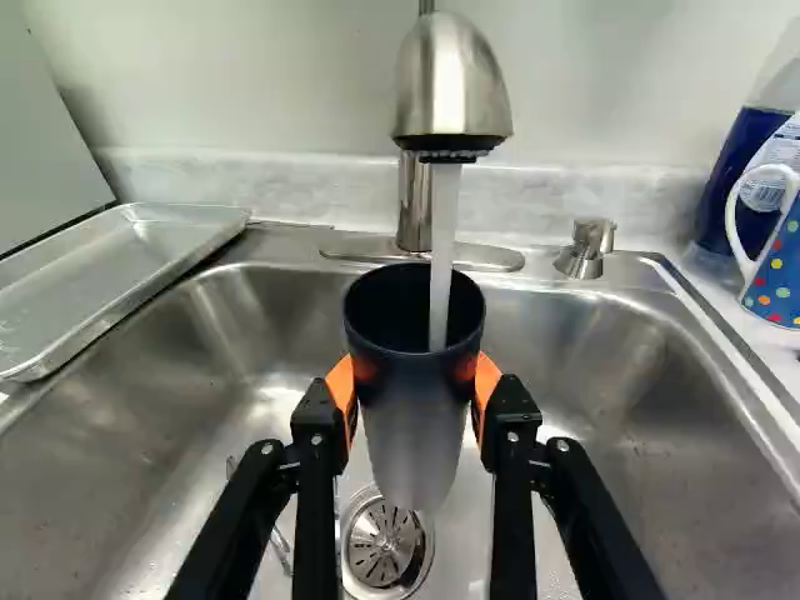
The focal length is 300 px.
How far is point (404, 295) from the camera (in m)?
0.18
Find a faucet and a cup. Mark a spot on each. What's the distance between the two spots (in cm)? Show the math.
Faucet: pixel (579, 261), depth ~ 34.4 cm
Cup: pixel (415, 390), depth ~ 12.9 cm
Offset in the image plane ~ 21.3 cm
Depth offset = 34.4 - 12.9 = 21.5 cm
Total distance = sqrt(offset in the image plane**2 + depth offset**2) = sqrt(21.3**2 + 21.5**2) = 30.3 cm
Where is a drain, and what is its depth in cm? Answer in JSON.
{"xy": [388, 540], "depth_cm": 33.6}
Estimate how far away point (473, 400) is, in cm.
16.2
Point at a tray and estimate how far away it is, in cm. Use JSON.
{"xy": [88, 275], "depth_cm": 35.0}
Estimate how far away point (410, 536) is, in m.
0.34
